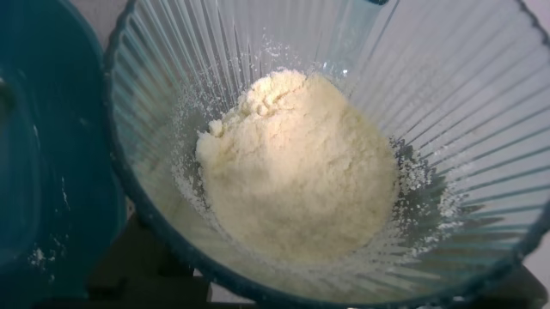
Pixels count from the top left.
Q: Find the depth of pixel (x=95, y=121).
A: Maybe 18.0 centimeters.
Q: Camera distance of pixel (x=80, y=148)?
A: Somewhere near 18.7 centimeters.
Q: What's the straight distance from pixel (x=14, y=42) over to pixel (x=80, y=148)?
A: That's roughly 7.2 centimeters.
Q: depth from camera for pixel (x=89, y=170)
A: Its depth is about 18.3 centimeters.
Q: What's the z-distance of pixel (x=14, y=42) from the camera?
A: 16.7 centimeters from the camera.
